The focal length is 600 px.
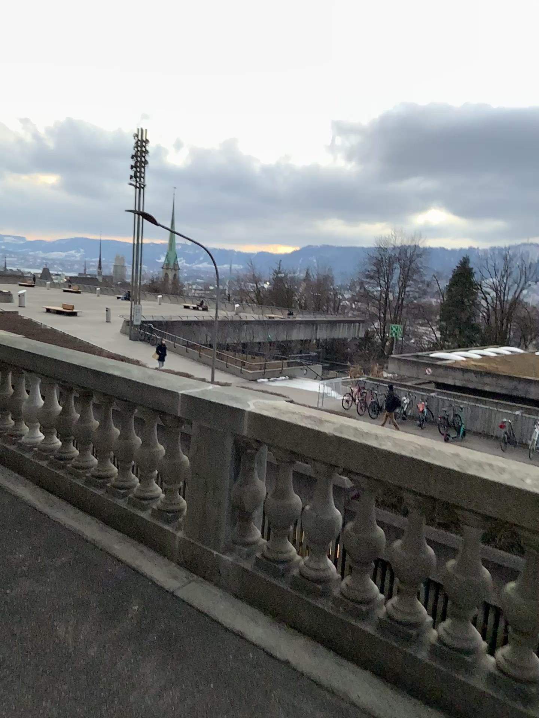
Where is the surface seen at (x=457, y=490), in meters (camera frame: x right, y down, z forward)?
(0.77, 0.57, 2.43)

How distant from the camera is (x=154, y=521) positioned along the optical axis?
12.4ft

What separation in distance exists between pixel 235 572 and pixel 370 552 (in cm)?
86

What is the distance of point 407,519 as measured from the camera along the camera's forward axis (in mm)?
2688

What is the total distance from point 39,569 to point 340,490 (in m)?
1.82

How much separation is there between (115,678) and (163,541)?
1.17 m

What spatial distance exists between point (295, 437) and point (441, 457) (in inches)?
29.4

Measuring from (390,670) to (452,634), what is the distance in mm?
361

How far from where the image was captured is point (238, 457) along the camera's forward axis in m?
3.35

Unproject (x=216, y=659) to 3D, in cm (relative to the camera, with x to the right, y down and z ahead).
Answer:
(-24, 144, 279)

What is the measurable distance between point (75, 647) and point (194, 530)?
94 cm

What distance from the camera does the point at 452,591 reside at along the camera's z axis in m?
2.56

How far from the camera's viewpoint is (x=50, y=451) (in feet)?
15.6

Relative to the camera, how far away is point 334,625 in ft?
9.43

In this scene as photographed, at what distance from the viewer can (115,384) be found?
4086mm

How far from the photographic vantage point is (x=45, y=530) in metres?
3.93

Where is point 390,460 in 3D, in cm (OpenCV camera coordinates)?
(54, 48, 264)

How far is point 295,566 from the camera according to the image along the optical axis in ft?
10.2
